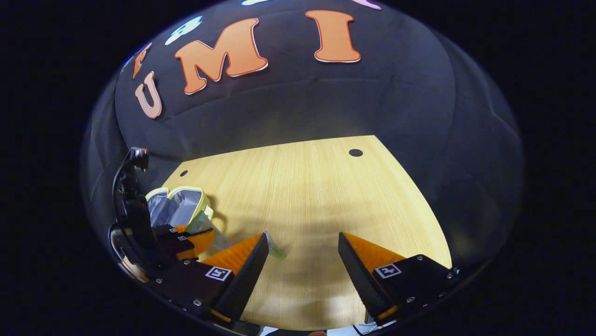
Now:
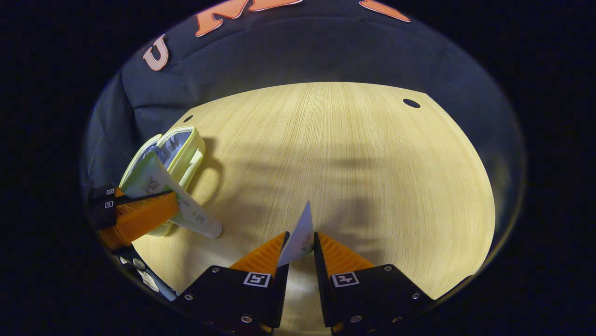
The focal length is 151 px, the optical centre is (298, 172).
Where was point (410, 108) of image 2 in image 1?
[353, 158]
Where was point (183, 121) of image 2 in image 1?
[180, 175]
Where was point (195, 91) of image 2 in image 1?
[188, 148]
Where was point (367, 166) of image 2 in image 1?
[315, 211]
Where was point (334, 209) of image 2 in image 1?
[296, 238]
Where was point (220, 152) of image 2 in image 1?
[221, 207]
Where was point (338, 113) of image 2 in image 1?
[299, 174]
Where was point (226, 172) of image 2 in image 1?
[229, 221]
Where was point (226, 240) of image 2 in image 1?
hidden
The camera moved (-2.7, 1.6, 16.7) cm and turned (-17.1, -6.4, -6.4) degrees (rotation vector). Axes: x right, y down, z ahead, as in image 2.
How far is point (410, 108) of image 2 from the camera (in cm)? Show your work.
Match in image 1: (353, 158)
Lens distortion: too large to triangulate
Estimated depth ~ 28.8 cm
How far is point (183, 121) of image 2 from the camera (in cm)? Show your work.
Match in image 1: (180, 175)
Lens distortion: too large to triangulate
Estimated depth ~ 53.2 cm
